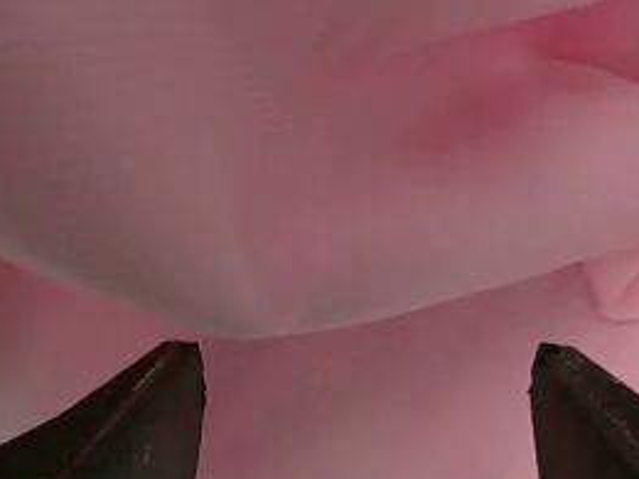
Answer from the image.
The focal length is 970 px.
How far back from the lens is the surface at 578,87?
0.205 m.
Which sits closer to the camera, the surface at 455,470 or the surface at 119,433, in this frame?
The surface at 119,433.
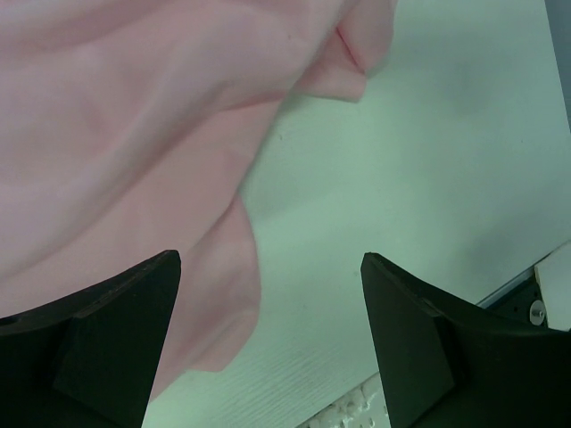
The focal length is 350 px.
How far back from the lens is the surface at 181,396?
0.236 m.
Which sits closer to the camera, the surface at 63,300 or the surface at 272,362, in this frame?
The surface at 63,300.
